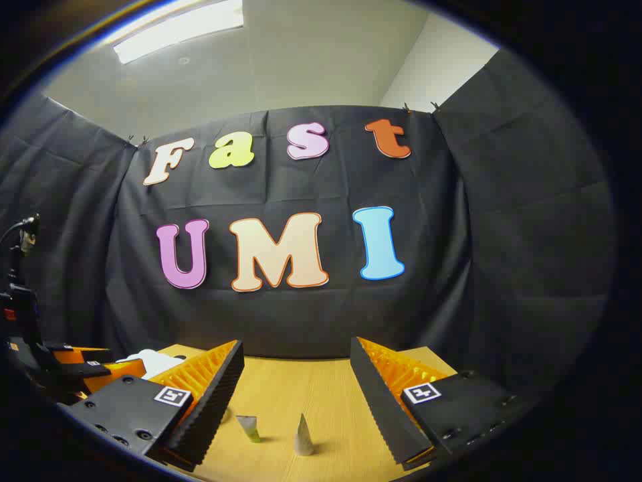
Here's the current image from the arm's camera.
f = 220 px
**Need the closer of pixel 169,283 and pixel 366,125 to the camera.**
Pixel 169,283

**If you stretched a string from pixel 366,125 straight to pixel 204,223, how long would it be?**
1.019 m

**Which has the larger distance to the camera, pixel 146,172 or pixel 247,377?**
Pixel 146,172

